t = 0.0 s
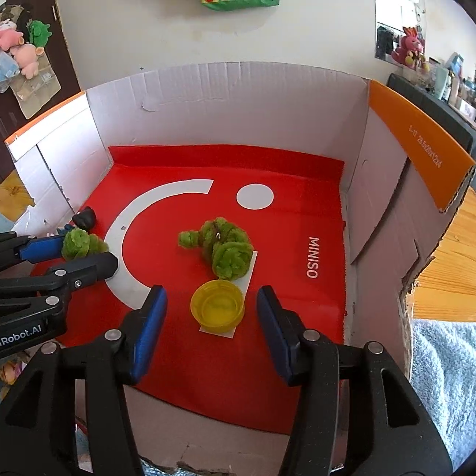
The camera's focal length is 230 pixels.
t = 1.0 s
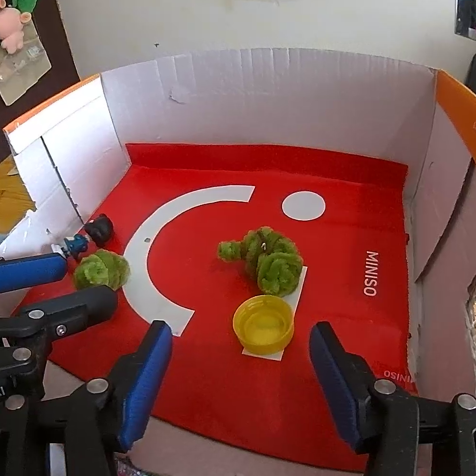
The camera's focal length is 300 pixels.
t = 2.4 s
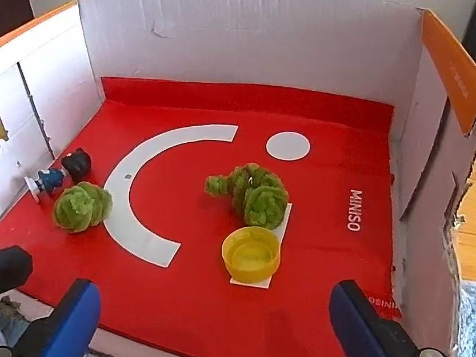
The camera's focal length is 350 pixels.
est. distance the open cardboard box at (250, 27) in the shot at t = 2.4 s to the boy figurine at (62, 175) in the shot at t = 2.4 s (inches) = 6.9
